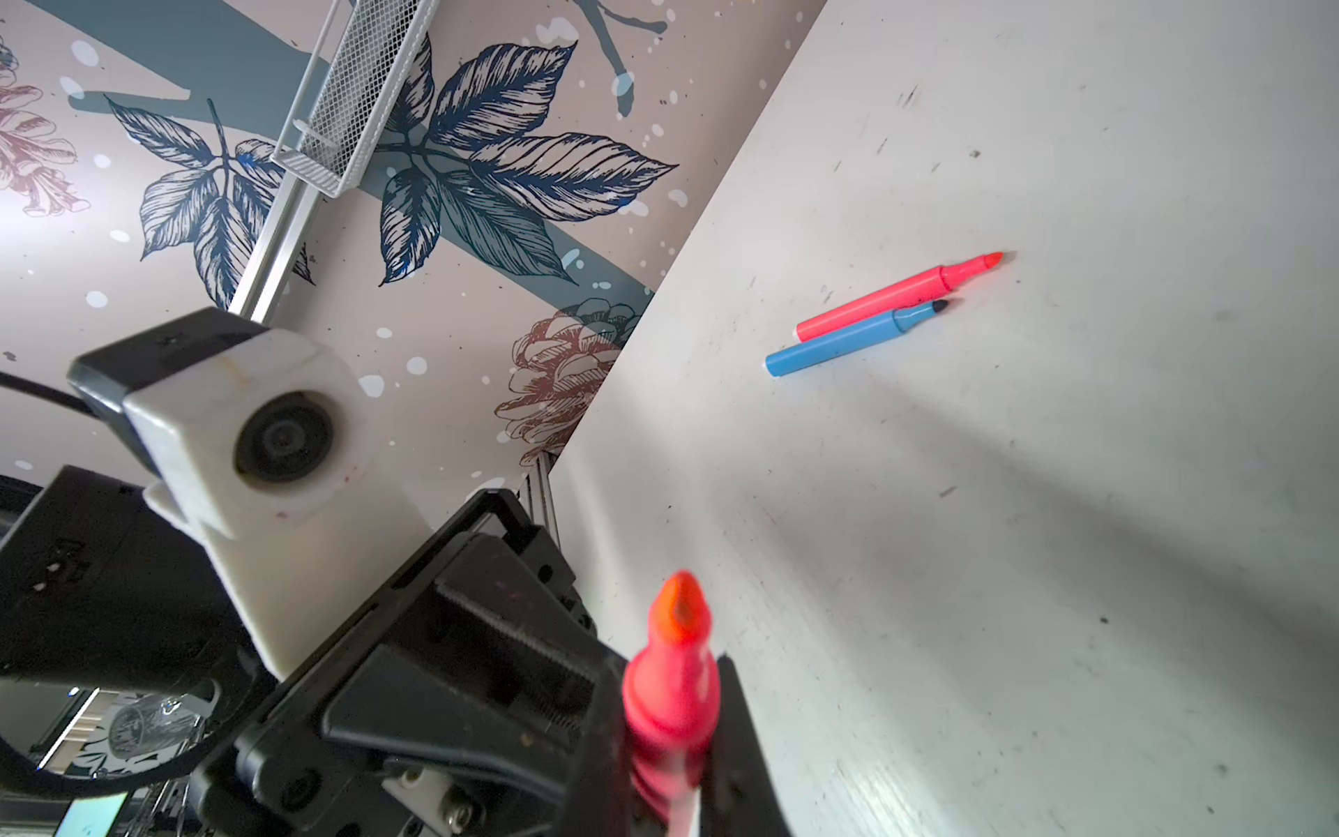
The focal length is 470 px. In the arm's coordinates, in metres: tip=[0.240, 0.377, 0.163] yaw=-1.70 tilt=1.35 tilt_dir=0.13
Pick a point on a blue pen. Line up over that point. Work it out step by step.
Blue pen: at (890, 323)
Spot straight below the gripper: (984, 766)
Error right in the picture ≈ 0.043 m (measured parallel to the ground, though from here the point appears left of the landing spot)
Error up in the picture ≈ 0.183 m
Picture right, in the arm's axes = (cos(yaw), sin(yaw)) = (cos(-1.70), sin(-1.70)) = (-0.129, -0.992)
Picture up, in the arm's axes = (-sin(yaw), cos(yaw)) = (0.992, -0.129)
Move = error right · picture right + error up · picture up = 0.043 · (-0.129, -0.992) + 0.183 · (0.992, -0.129) = (0.176, -0.066) m
Target = tip + move = (0.240, 0.377) + (0.176, -0.066) = (0.416, 0.311) m
Distance to move = √(0.176² + (-0.066)²) = 0.188 m
Already lined up (within 0.02 m)? 0.188 ≥ 0.02, so no
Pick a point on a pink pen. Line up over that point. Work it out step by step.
Pink pen: at (671, 681)
Spot straight below the gripper: (984, 766)
Error right in the picture ≈ 0.022 m (measured parallel to the ground, though from here the point appears left of the landing spot)
Error up in the picture ≈ -0.008 m (measured parallel to the ground, though from here the point appears above the landing spot)
Picture right, in the arm's axes = (cos(yaw), sin(yaw)) = (cos(-1.70), sin(-1.70)) = (-0.129, -0.992)
Picture up, in the arm's axes = (-sin(yaw), cos(yaw)) = (0.992, -0.129)
Move = error right · picture right + error up · picture up = 0.022 · (-0.129, -0.992) + (-0.008) · (0.992, -0.129) = (-0.011, -0.021) m
Target = tip + move = (0.240, 0.377) + (-0.011, -0.021) = (0.229, 0.356) m
Distance to move = √((-0.011)² + (-0.021)²) = 0.024 m
Already lined up (within 0.02 m)? 0.024 ≥ 0.02, so no
